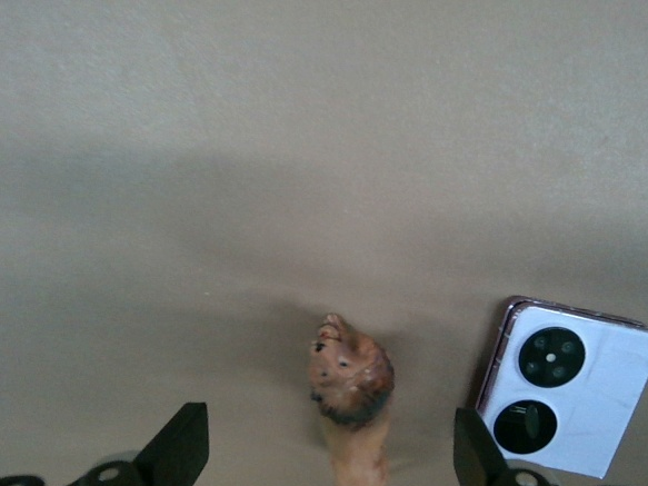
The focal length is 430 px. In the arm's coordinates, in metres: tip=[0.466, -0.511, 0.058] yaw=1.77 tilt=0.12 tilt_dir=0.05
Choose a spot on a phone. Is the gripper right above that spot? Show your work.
Phone: pixel (569, 369)
Where the gripper would land: (332, 428)
Gap right in the image ≈ 0.109 m
Gap up in the image ≈ 0.005 m
Image right, in the arm's axes = (cos(yaw), sin(yaw)) = (cos(1.77), sin(1.77)) = (-0.198, 0.980)
Image up, in the arm's axes = (-sin(yaw), cos(yaw)) = (-0.980, -0.198)
Move = gap right × image right + gap up × image up = 0.109 × (-0.198, 0.980) + 0.005 × (-0.980, -0.198) = (-0.026, 0.106) m
New position = tip + move = (0.466, -0.511) + (-0.026, 0.106) = (0.440, -0.405) m
Length of the move = √((-0.026)² + 0.106²) = 0.109 m
Lined up (within 0.02 m)? 0.109 ≥ 0.02, so no
